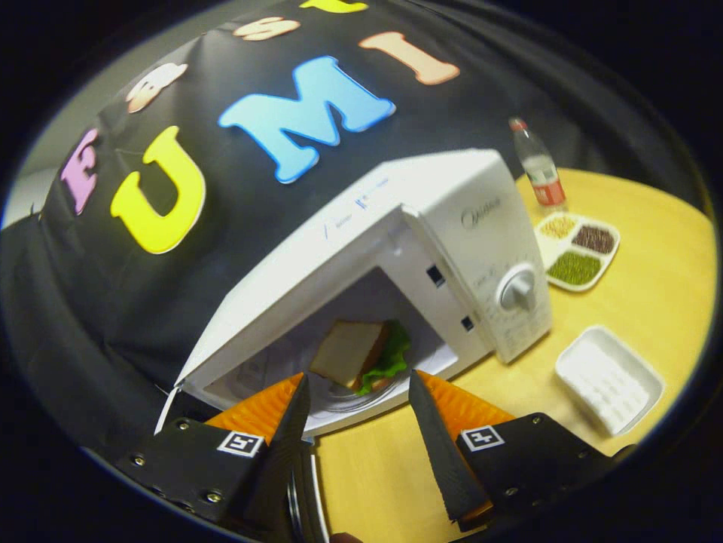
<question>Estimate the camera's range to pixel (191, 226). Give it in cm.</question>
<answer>46.7 cm</answer>
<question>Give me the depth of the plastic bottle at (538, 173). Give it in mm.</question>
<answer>300 mm</answer>
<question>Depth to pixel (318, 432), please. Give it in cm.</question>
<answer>30.4 cm</answer>
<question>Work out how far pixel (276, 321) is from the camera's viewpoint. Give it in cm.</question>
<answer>18.7 cm</answer>
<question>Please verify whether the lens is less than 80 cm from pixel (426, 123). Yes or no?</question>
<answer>yes</answer>
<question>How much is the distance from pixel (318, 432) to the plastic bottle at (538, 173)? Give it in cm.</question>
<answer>61.9 cm</answer>
